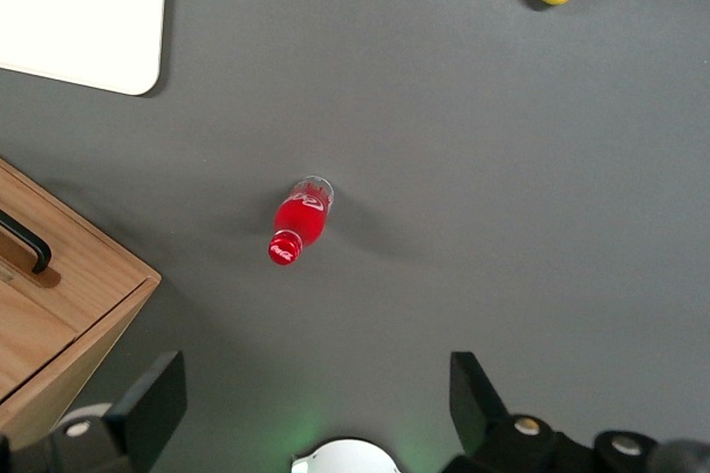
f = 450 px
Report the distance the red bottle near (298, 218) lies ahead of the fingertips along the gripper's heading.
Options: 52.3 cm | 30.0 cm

30.0 cm

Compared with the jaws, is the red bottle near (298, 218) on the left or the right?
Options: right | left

left

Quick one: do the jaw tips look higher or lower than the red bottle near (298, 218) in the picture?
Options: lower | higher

lower

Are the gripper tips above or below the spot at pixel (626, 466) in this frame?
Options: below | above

above

